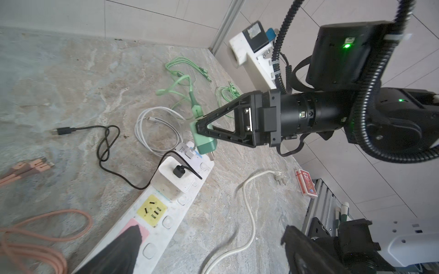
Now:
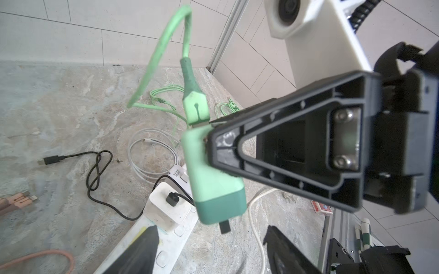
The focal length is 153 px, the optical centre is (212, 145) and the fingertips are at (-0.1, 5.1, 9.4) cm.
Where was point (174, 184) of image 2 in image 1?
[180, 159]
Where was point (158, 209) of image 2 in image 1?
[166, 179]
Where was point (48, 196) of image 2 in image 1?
[63, 164]
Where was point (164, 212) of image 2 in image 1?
[171, 182]
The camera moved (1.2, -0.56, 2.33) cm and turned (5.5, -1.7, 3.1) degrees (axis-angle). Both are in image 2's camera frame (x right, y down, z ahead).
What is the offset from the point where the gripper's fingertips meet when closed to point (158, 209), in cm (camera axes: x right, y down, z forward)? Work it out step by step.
Match in image 1: (166, 179)
Lens distortion: small
Corrected for the turn = (166, 179) rotated by (-5.5, 1.7, -3.1) degrees = (172, 197)
Parallax in x = 172 - 158 = 14 px
Pixels from centre = 172 - 212 = -40 px
Depth = (focal length * move right - pixels from centre * move ahead) / parallax = (153 * 1.2 - (-40) * 2.33) / 14 = (183.6 - (-93.2)) / 14 = 276.8 / 14 = 19.8 cm
Right of the camera ≈ -6.9 cm
Down from the camera ≈ 7.7 cm
Offset = (right, down, depth) - fingertips = (-6.9, 7.7, 19.8) - (-0.1, 5.1, 9.4) = (-6.8, 2.6, 10.4) cm
Would the fingertips close on that exact spot? no
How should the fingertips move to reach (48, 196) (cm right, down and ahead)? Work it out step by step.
Match in image 1: (63, 164)
Lens distortion: small
Corrected for the turn = (63, 164) rotated by (-5.5, 1.7, -3.1) degrees = (71, 186)
Parallax in x = 71 - 48 = 23 px
Pixels from centre = 71 - 212 = -141 px
Depth = (focal length * move right - pixels from centre * move ahead) / parallax = (153 * 1.2 - (-141) * 2.33) / 23 = (183.6 - (-328.53)) / 23 = 512.13 / 23 = 22.3 cm
Right of the camera ≈ -23.9 cm
Down from the camera ≈ 6.9 cm
Offset = (right, down, depth) - fingertips = (-23.9, 6.9, 22.3) - (-0.1, 5.1, 9.4) = (-23.8, 1.8, 12.9) cm
Would the fingertips close on that exact spot? no
